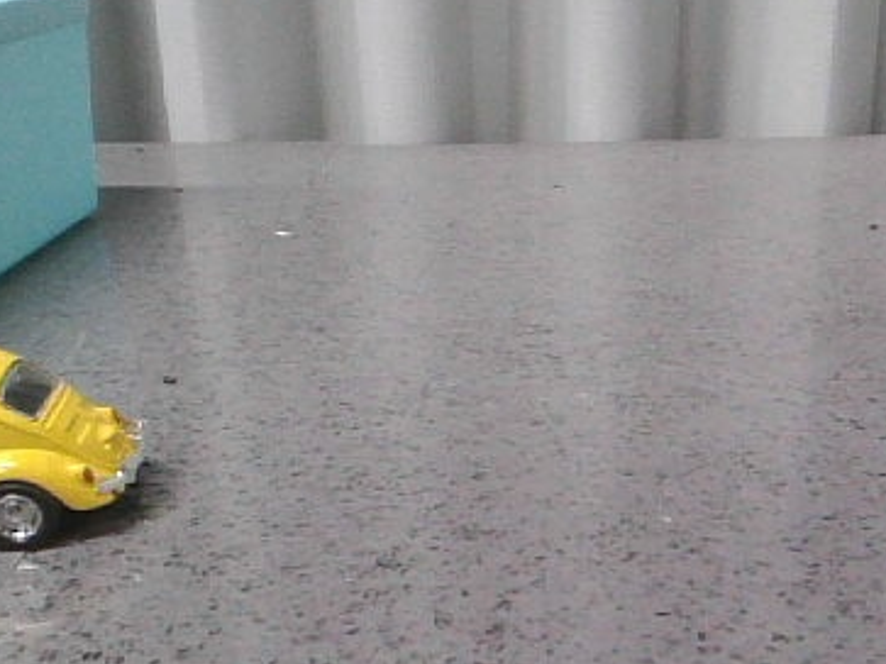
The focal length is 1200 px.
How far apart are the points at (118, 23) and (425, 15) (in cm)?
23.1
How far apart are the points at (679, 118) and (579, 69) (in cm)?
11.6
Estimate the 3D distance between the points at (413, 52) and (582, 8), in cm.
10.1
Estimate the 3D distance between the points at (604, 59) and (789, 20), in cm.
11.0
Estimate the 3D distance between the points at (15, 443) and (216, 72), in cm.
50.2
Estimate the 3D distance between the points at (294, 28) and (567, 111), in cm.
19.1
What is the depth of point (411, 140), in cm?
72.1
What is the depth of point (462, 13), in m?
0.738
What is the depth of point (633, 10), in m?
0.701
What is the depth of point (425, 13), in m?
0.703
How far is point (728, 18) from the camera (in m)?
0.746
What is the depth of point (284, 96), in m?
0.763
